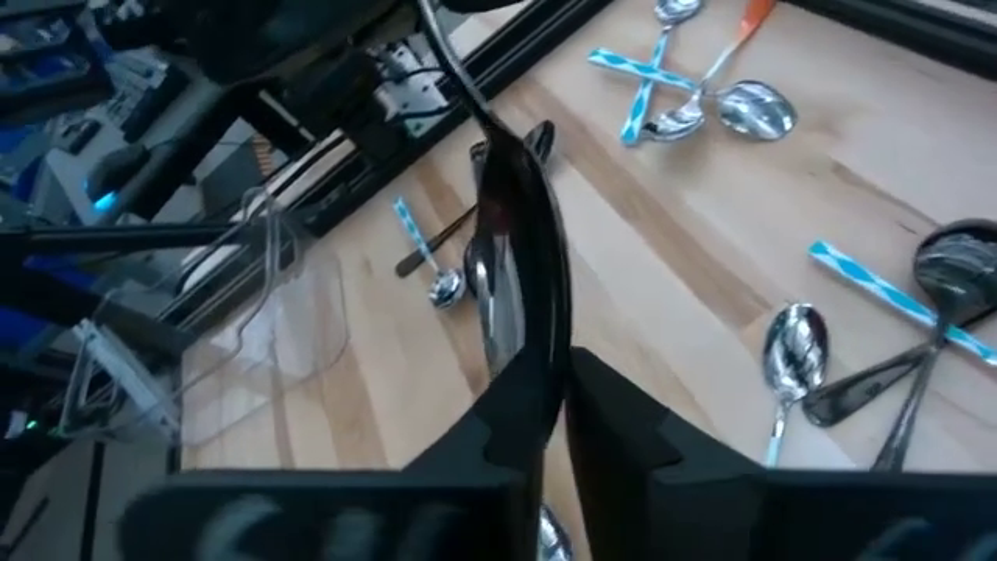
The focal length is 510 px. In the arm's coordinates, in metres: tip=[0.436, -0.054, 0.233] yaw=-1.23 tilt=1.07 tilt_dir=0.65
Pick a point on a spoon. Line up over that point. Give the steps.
Spoon: pixel (795, 356)
Spot straight below the gripper: (553, 369)
Gap right in the image ≈ 0.059 m
Gap up in the image ≈ 0.084 m
Image right, in the arm's axes = (cos(yaw), sin(yaw)) = (cos(-1.23), sin(-1.23)) = (0.334, -0.942)
Image up, in the arm's axes = (-sin(yaw), cos(yaw)) = (0.942, 0.334)
Move = gap right × image right + gap up × image up = 0.059 × (0.334, -0.942) + 0.084 × (0.942, 0.334) = (0.099, -0.028) m
New position = tip + move = (0.436, -0.054) + (0.099, -0.028) = (0.535, -0.082) m
Length of the move = √(0.099² + (-0.028)²) = 0.103 m
Lined up before moving (within 0.02 m)? 0.103 ≥ 0.02, so no
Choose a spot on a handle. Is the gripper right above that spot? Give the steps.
Handle: pixel (826, 251)
Spot straight below the gripper: (553, 369)
Gap right in the image ≈ 0.095 m
Gap up in the image ≈ 0.146 m
Image right, in the arm's axes = (cos(yaw), sin(yaw)) = (cos(-1.23), sin(-1.23)) = (0.334, -0.942)
Image up, in the arm's axes = (-sin(yaw), cos(yaw)) = (0.942, 0.334)
Move = gap right × image right + gap up × image up = 0.095 × (0.334, -0.942) + 0.146 × (0.942, 0.334) = (0.169, -0.041) m
New position = tip + move = (0.436, -0.054) + (0.169, -0.041) = (0.605, -0.095) m
Length of the move = √(0.169² + (-0.041)²) = 0.174 m
Lined up (within 0.02 m)? 0.174 ≥ 0.02, so no
